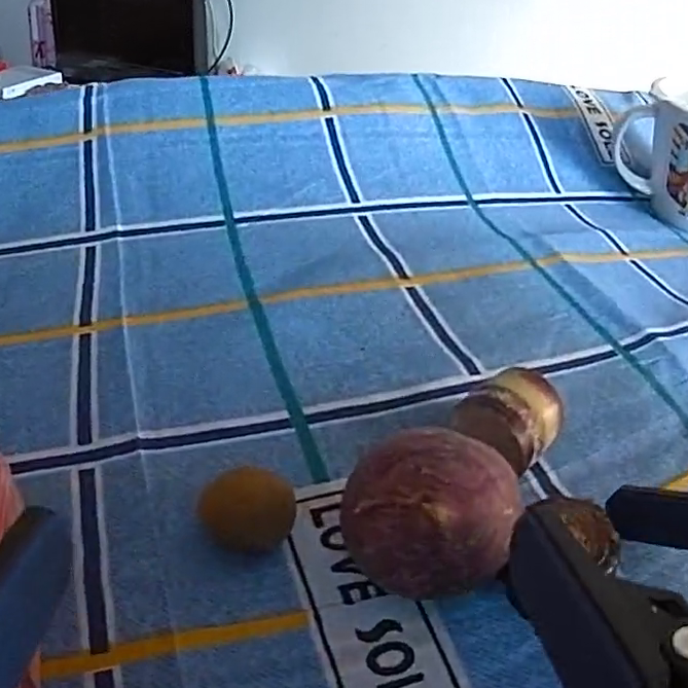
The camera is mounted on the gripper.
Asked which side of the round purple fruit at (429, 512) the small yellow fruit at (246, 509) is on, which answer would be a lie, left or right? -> Right
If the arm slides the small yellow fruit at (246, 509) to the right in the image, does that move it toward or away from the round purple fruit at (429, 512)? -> Toward
